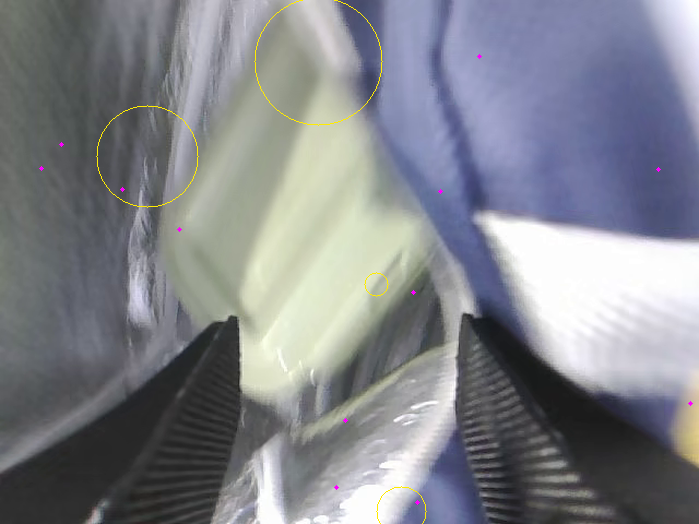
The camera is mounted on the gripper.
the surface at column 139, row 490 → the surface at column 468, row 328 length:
6.9 cm
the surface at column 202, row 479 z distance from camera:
9.5 cm
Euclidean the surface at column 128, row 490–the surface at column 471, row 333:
6.9 cm
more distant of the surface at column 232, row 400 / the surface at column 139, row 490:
the surface at column 232, row 400
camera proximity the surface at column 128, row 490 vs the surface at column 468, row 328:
the surface at column 128, row 490
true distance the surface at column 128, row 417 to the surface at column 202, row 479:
2.3 cm
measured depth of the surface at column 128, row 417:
8.0 cm
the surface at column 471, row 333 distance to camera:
11.0 cm
